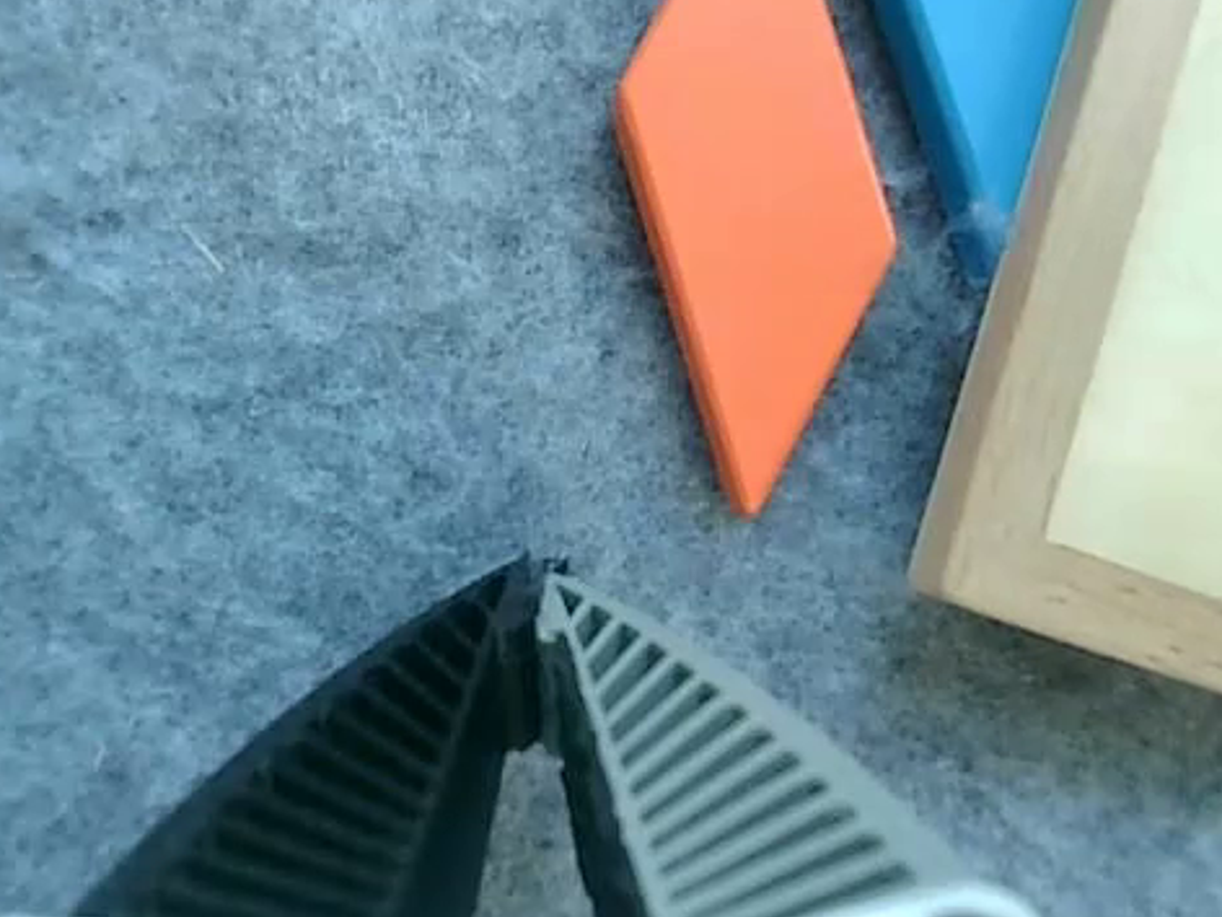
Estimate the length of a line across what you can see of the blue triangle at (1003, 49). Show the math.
Physical size ≈ 2.0 cm
Opposite edges: (899, 86), (1065, 28)
Size in pixels = √((1065 − 899)² + (86 − 28)²) = 176 px
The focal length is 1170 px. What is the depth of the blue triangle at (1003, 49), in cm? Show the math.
Depth = focal length × physical size ÷ size in pixels = 1170 × 2.0 ÷ 176 = 13.3 cm
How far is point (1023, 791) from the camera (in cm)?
13.6
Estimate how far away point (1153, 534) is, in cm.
13.3
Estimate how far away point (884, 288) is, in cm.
13.6
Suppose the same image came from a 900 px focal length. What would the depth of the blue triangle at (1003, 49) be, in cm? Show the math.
Depth = focal length × physical size ÷ size in pixels = 900 × 2.0 ÷ 176 = 10.2 cm
